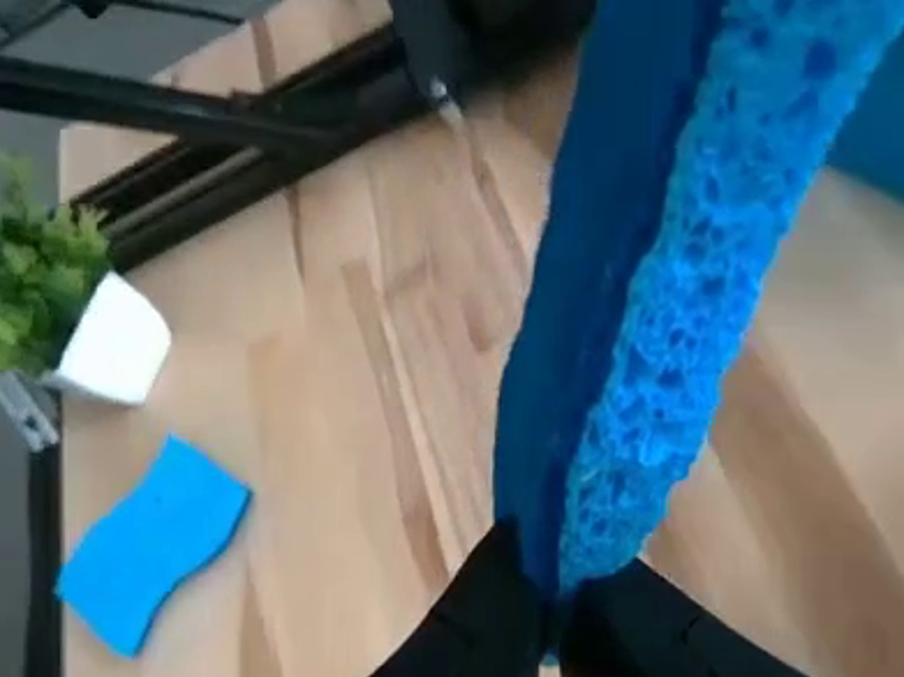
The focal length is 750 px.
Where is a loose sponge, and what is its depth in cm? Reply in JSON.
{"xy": [156, 544], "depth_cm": 39.9}
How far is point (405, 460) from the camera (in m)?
0.382
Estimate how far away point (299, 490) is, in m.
0.398
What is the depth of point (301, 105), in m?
0.457
